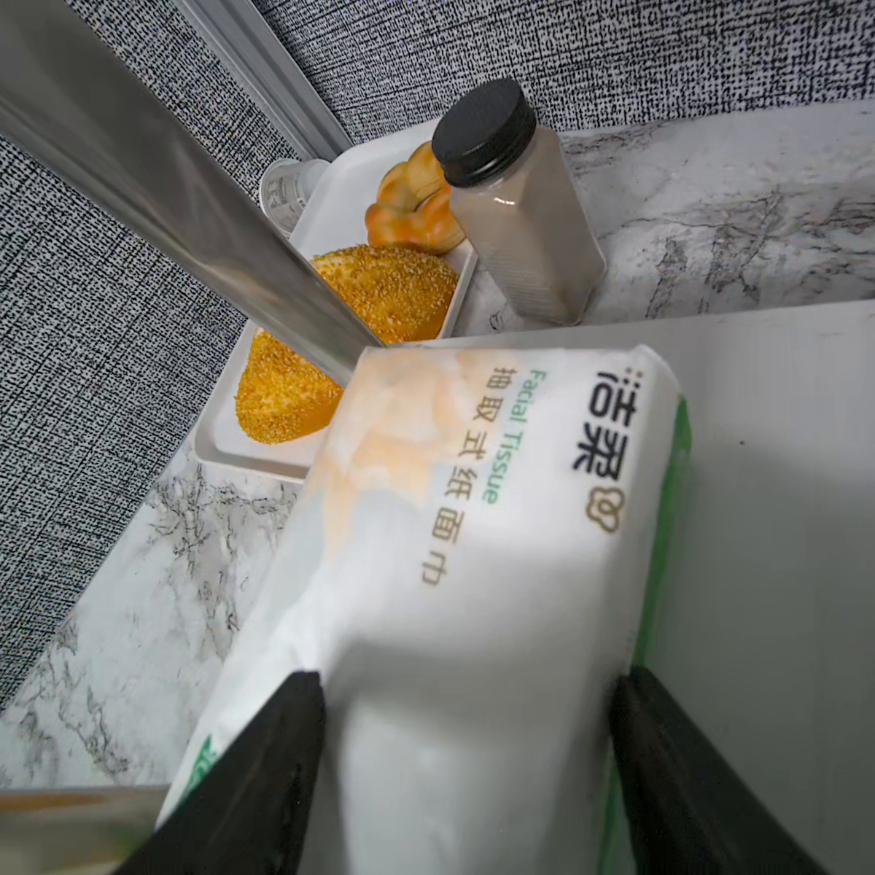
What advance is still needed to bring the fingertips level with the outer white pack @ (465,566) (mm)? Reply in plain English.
The approach depth from the fingertips to the outer white pack @ (465,566) is about 11 mm.
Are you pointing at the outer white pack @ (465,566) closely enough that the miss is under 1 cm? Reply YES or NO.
NO
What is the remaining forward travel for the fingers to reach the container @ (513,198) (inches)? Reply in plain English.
In the pointing direction, the distance still to close between the jaws and the container @ (513,198) is 6.3 in.
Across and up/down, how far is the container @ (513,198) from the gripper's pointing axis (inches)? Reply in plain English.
The alignment correction needed for the container @ (513,198) in gripper coordinates is 0.7 in right and 3.0 in up.
